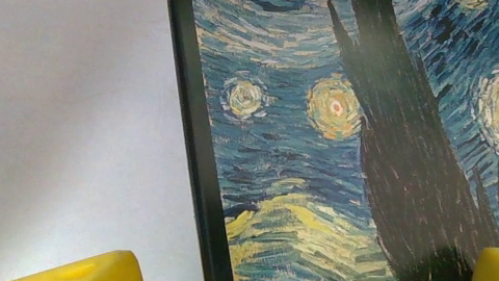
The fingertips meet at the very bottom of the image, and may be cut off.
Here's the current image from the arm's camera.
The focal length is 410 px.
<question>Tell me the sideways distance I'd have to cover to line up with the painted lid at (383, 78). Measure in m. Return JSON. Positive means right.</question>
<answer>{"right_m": 0.019}</answer>
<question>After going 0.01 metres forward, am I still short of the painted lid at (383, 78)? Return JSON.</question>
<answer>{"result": true}</answer>
